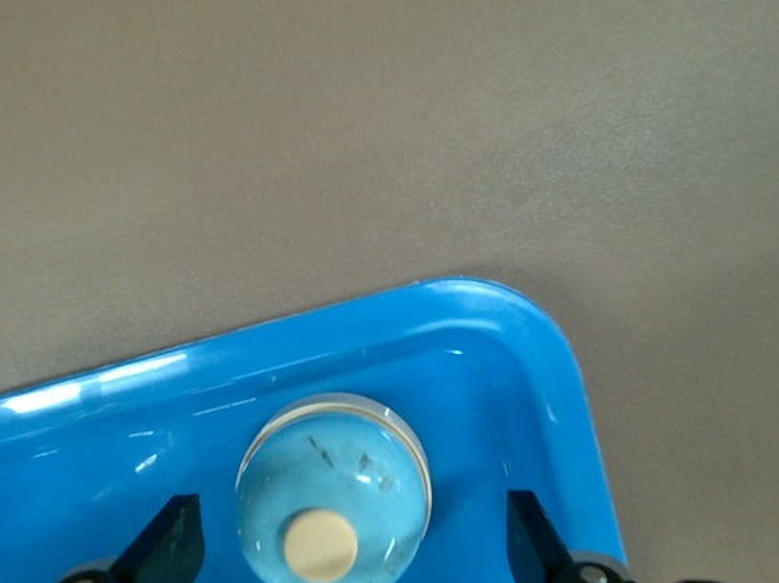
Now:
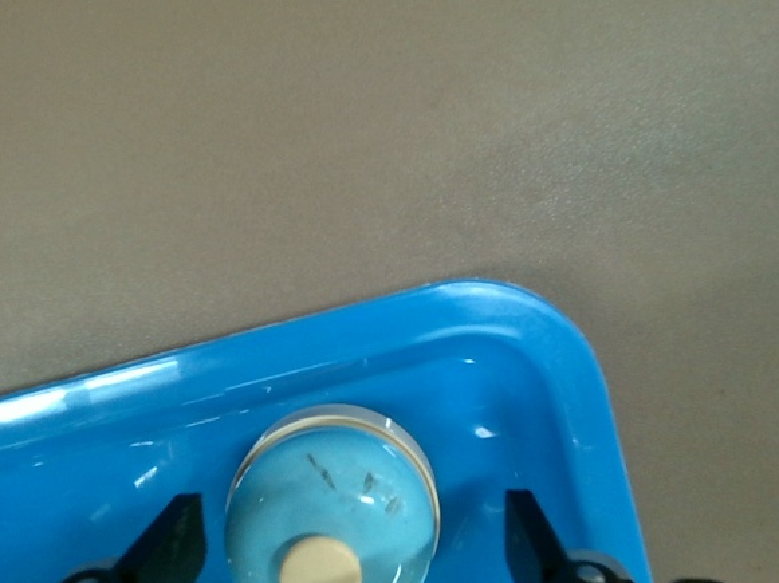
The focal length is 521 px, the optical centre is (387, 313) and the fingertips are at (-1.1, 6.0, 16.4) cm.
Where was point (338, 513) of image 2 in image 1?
[337, 489]
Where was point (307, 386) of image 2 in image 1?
[310, 376]
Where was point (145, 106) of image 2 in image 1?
[158, 118]
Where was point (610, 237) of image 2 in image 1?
[589, 237]
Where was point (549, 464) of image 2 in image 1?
[530, 449]
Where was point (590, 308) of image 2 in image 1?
[571, 303]
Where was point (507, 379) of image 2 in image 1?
[491, 369]
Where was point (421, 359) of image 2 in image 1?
[415, 350]
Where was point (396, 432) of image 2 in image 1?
[392, 419]
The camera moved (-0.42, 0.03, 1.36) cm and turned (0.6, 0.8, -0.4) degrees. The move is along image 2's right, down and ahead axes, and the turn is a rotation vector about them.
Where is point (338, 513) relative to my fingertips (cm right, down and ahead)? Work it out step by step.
Match in image 1: (337, 489)
Lens distortion: small
Corrected for the turn = (337, 489) rotated by (-0.6, -0.8, 0.4) degrees = (328, 495)
Shift in y = 495 − 513 = -18 px
Pixels from centre = 495 − 313 = 182 px
Depth = (focal length × move down − pixels from centre × move ahead) / shift = (521 × 0.03 − 182 × 1.36) / (-18) = (15.63 − 247.52) / (-18) = -231.89 / (-18) = 12.9 cm
Right of the camera = (x − centre x) × depth / focal length = (338 − 387) × 12.9 / 521 = -1.2 cm
Down from the camera = (y − centre y) × depth / focal length = (513 − 313) × 12.9 / 521 = 5.0 cm
Offset = (right, down, depth) − fingertips = (-1.2, 5.0, 12.9) − (-1.1, 6.0, 16.4) = (-0.1, -1.0, -3.5) cm
Between the fingers? maybe
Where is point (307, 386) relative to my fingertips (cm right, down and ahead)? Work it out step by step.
Match in image 1: (310, 376)
Lens distortion: small
Corrected for the turn = (310, 376) rotated by (-0.6, -0.8, 0.4) degrees = (302, 381)
Shift in x = 302 − 307 = -5 px, too small to triangulate
Depth by eye ≈ 15.6 cm
Right of the camera = (x − centre x) × depth / focal length = (307 − 387) × 15.6 / 521 = -2.4 cm
Down from the camera = (y − centre y) × depth / focal length = (386 − 313) × 15.6 / 521 = 2.2 cm
Offset = (right, down, depth) − fingertips = (-2.4, 2.2, 15.6) − (-1.1, 6.0, 16.4) = (-1.3, -3.8, -0.8) cm
Between the fingers? no
